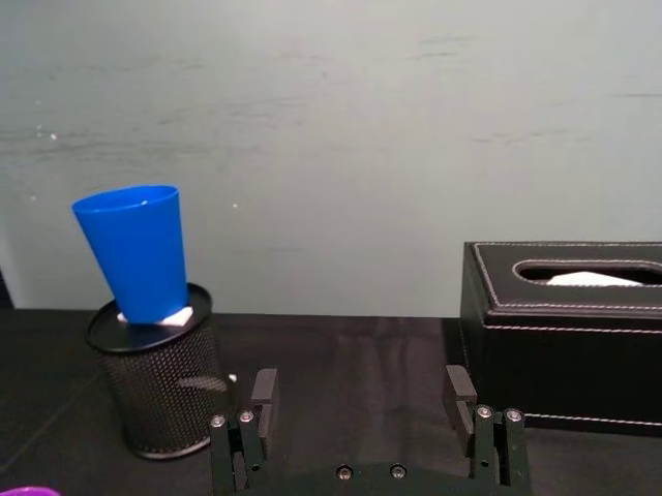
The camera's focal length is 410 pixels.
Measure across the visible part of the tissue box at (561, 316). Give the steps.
True size ≈ 15.2 cm
Edge pixels: (561, 243), (561, 427)
Apparent size = 427 - 243 = 184 px
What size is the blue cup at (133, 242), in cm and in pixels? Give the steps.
True size ≈ 9.3 cm
Edge pixels: (123, 188), (148, 322)
Apparent size = √((148 - 123)² + (322 - 188)²) = 136 px
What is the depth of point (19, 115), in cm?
72.2
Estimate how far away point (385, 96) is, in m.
0.63
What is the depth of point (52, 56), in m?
0.67
